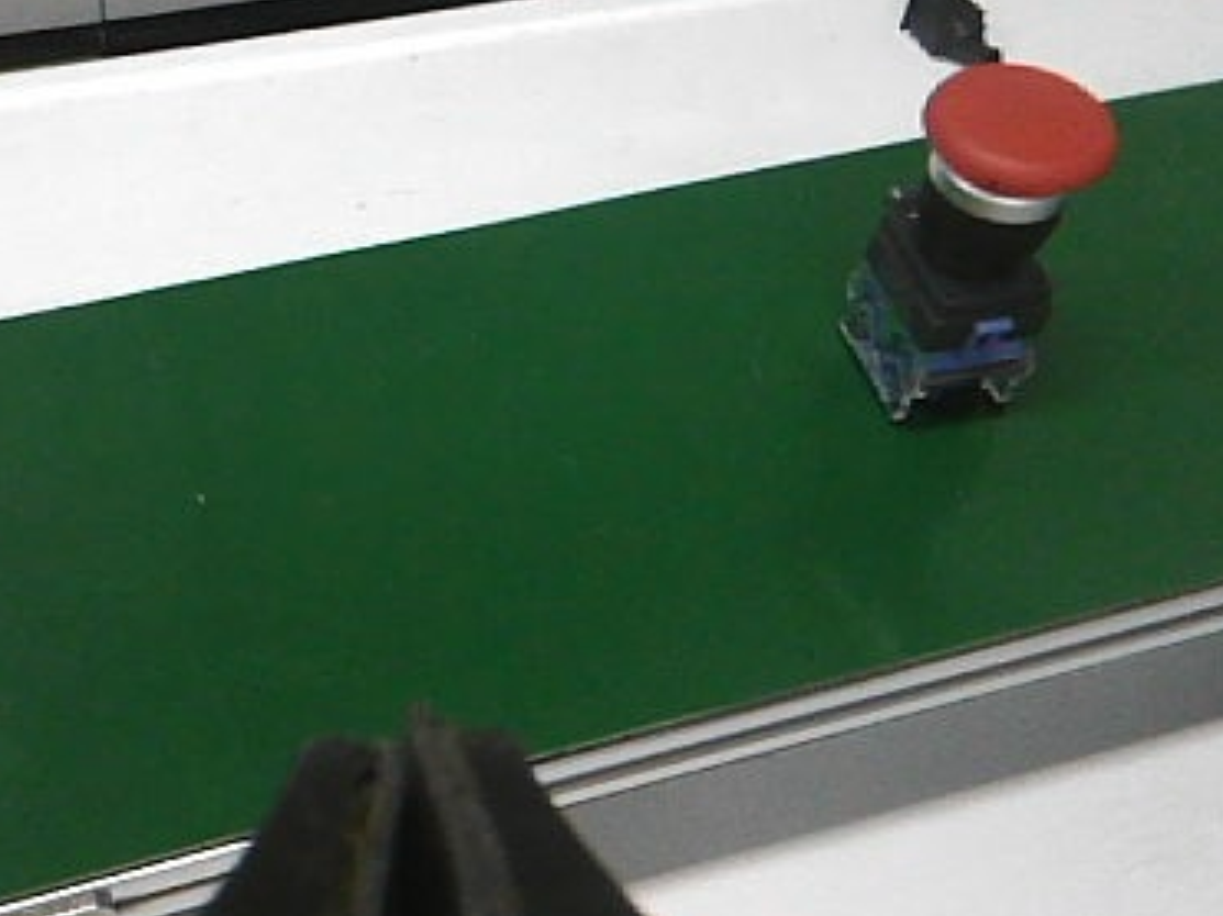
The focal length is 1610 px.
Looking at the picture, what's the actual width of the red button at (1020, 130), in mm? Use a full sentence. Side to side, the width of the red button at (1020, 130) is about 34 millimeters.
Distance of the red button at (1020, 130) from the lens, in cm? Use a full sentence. The distance between the lens and the red button at (1020, 130) is 31 centimeters.
